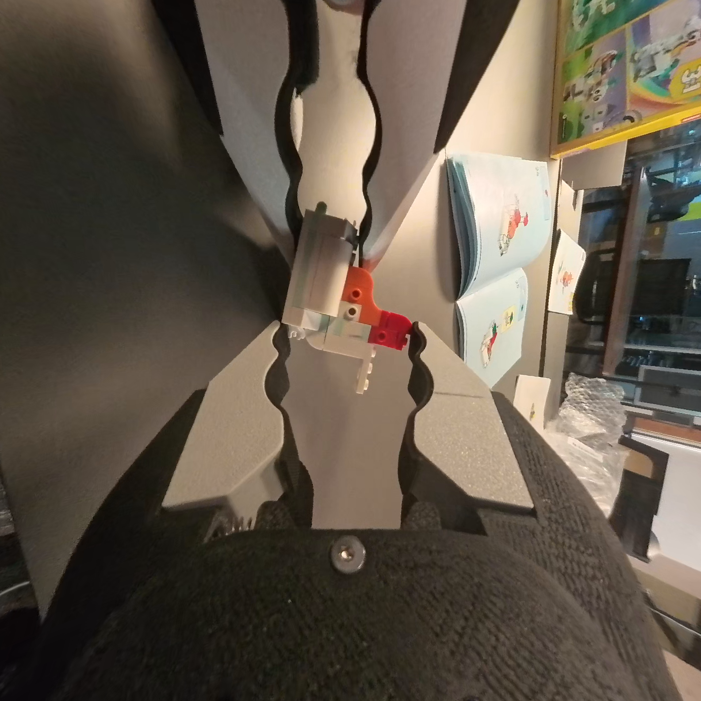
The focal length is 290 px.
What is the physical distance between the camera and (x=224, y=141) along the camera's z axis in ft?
0.33

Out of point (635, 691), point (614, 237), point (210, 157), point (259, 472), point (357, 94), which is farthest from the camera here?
point (614, 237)

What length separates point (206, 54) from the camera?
0.09 m

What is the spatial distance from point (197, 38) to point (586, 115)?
48.2 cm

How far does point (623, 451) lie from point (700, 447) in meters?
6.72

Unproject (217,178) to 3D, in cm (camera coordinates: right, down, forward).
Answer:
(-5.7, -7.3, 12.5)

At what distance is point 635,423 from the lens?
3.89 m

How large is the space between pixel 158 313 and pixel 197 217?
0.04 meters

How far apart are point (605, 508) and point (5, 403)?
0.63 m

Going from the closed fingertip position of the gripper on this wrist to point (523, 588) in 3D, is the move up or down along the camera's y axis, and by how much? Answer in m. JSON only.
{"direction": "down", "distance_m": 0.051}

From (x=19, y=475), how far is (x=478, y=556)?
0.451 ft

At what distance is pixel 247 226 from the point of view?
13.7 cm

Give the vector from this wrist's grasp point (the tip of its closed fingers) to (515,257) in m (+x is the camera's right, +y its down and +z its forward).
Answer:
(0.172, -0.083, 0.152)

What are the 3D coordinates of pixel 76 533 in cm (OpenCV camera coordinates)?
(-10.0, 6.7, 10.7)

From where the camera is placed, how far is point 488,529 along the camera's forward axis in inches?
2.26

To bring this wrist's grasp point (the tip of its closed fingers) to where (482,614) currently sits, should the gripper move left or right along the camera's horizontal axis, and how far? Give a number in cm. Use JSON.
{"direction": "right", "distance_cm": 2.0}

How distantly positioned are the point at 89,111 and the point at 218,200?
0.145ft

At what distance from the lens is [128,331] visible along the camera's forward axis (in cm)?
11.1

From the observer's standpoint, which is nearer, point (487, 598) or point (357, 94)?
point (487, 598)

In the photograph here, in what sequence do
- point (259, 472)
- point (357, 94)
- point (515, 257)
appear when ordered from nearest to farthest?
point (259, 472) → point (357, 94) → point (515, 257)

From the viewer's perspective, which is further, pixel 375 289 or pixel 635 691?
pixel 375 289

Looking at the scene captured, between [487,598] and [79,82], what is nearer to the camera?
[487,598]

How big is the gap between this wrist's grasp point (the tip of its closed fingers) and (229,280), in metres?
0.06

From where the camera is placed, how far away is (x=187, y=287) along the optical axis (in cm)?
12.3

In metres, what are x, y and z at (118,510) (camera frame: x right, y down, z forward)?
(-0.048, 0.033, 0.060)

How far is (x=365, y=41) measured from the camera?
0.266 ft

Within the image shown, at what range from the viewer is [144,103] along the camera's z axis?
0.349 feet
